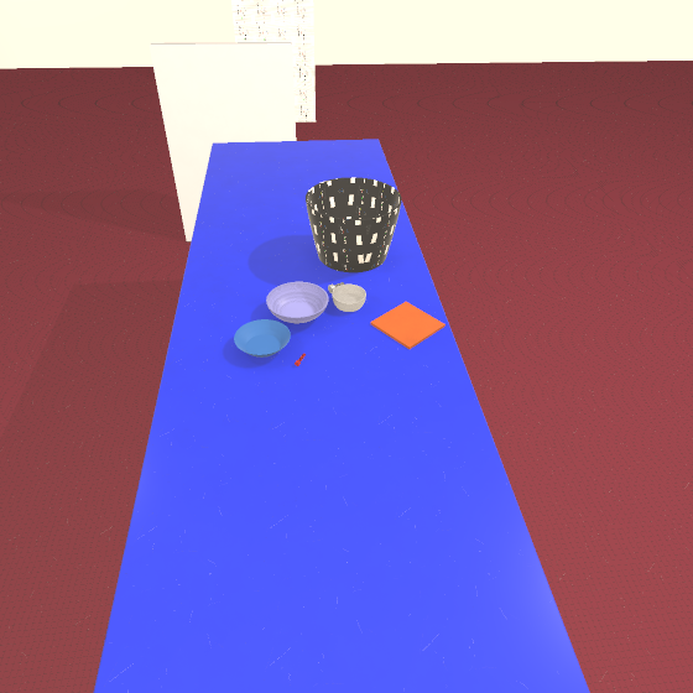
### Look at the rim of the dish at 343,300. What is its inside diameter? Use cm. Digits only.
6.7

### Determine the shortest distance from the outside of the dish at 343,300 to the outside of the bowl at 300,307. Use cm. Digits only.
1.4

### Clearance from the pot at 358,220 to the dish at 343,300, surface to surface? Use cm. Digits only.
7.8

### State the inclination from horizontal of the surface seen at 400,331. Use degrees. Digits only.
1

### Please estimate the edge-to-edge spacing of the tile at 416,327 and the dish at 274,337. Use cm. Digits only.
16.6

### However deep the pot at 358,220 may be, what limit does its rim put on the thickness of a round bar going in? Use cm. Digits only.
20.2

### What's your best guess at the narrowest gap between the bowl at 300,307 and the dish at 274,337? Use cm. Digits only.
0.9

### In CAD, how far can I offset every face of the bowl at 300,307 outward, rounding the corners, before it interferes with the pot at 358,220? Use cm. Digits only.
10.8

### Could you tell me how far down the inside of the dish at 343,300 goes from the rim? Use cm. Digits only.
2.0

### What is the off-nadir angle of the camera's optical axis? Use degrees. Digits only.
50

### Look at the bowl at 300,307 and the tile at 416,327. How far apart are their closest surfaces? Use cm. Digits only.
9.3

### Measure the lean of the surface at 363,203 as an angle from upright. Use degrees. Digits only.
10

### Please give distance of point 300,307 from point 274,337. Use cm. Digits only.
10.5

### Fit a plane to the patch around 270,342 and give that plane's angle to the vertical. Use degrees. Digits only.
89

